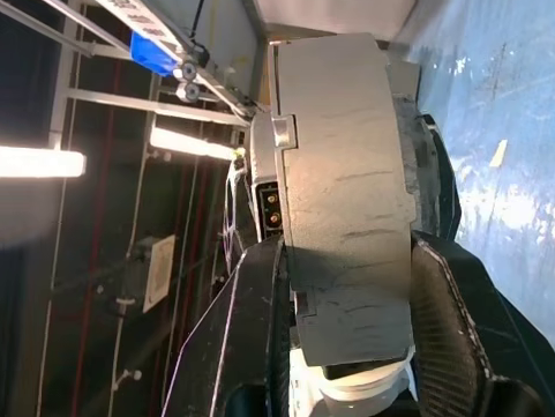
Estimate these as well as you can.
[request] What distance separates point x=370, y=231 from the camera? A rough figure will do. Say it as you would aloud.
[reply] Nine centimetres
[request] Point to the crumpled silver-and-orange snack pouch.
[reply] Crumpled silver-and-orange snack pouch not visible
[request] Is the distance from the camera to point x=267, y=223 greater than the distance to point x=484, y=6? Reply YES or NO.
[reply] NO
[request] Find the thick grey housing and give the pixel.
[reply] x=343, y=216
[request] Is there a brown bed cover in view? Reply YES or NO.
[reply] NO
